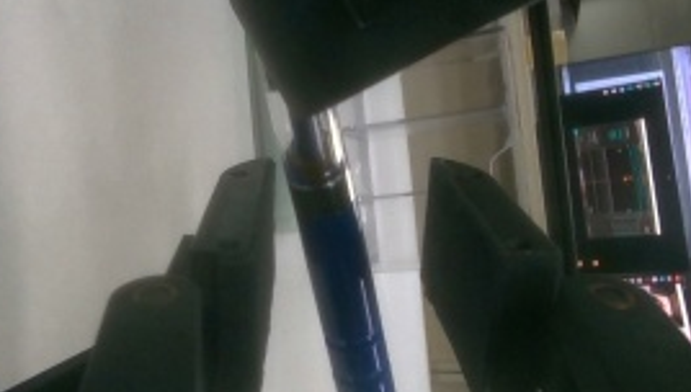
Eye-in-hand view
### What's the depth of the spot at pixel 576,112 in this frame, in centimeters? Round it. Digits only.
202

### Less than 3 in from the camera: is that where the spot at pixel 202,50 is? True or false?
False

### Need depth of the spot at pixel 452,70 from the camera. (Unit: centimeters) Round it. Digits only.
31

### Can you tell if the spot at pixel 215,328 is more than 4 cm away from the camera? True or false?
True

